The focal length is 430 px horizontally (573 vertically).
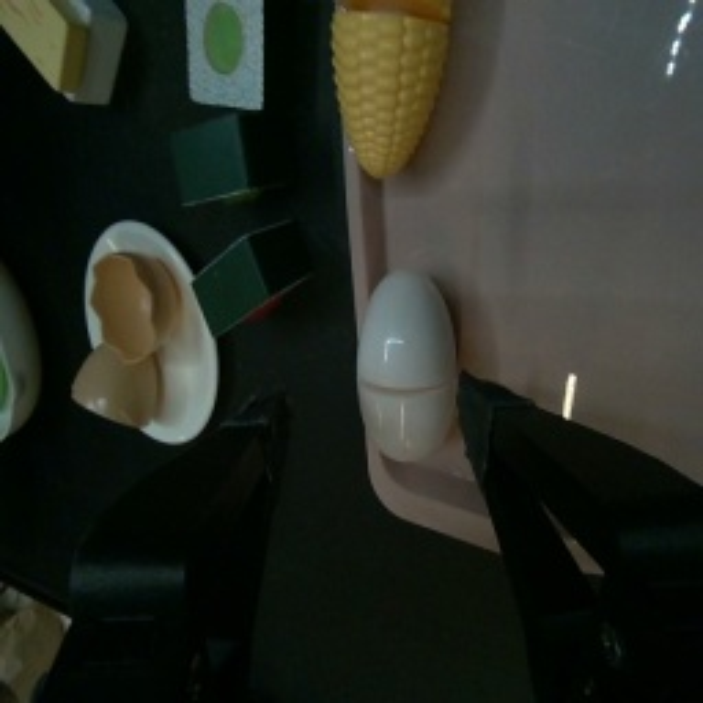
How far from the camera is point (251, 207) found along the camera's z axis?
0.28m

